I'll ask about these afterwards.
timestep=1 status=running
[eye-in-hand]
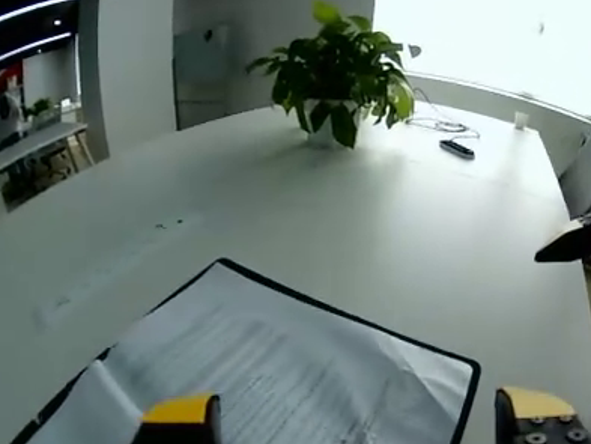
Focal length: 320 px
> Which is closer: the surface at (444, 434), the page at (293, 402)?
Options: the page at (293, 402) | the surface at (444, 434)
the surface at (444, 434)
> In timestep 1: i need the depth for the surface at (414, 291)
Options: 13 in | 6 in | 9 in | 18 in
13 in
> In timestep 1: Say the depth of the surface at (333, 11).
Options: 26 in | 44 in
26 in
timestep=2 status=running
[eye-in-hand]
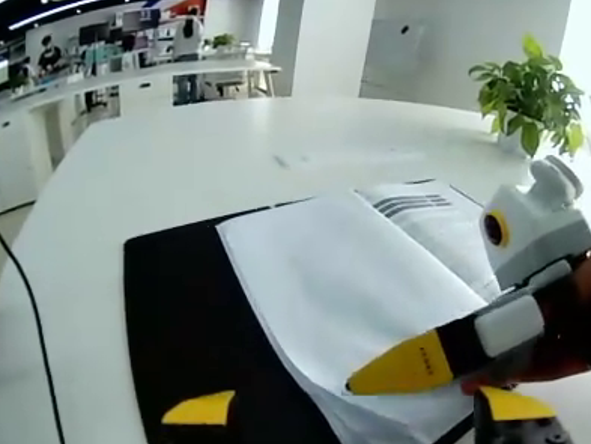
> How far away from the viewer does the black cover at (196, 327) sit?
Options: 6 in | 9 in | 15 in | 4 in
9 in
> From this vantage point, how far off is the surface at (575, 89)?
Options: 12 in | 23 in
23 in
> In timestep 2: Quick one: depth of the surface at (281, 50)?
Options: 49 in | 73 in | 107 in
107 in
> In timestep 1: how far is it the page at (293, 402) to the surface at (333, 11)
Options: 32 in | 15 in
32 in
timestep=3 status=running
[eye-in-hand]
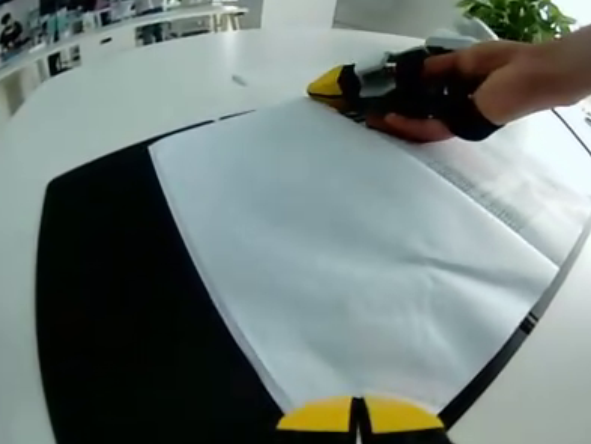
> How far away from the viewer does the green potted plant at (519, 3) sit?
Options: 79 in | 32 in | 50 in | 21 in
21 in
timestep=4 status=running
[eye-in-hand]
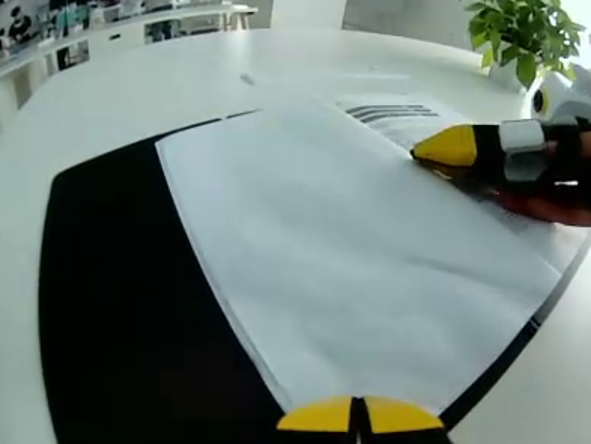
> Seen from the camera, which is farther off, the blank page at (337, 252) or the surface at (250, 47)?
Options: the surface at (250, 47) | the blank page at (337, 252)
the surface at (250, 47)
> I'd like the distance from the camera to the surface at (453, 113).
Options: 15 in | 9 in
15 in
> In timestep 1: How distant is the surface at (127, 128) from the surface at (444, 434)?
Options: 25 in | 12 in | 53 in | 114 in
114 in
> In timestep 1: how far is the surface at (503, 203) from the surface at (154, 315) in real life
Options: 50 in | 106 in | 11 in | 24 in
24 in
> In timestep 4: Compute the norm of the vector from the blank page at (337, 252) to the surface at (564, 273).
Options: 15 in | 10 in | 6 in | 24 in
6 in
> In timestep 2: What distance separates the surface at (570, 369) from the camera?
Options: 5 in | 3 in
5 in
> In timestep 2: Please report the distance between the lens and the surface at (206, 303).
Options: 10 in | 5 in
10 in
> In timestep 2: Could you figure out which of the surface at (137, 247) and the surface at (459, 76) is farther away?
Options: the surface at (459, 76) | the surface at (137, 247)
the surface at (459, 76)
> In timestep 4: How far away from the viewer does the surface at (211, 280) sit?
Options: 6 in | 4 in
6 in
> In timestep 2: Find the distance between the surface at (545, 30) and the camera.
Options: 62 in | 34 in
62 in
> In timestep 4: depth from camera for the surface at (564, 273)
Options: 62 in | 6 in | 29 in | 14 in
6 in
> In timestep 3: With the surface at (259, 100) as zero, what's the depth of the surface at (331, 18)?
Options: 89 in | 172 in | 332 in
89 in
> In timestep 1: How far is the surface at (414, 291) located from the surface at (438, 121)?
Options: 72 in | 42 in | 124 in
42 in
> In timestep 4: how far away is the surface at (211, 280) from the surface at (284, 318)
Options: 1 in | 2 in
2 in
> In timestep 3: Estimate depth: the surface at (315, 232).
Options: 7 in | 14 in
7 in
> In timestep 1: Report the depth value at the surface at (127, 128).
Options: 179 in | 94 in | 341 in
94 in
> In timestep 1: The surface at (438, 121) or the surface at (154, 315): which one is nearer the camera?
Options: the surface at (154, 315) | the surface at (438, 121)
the surface at (154, 315)
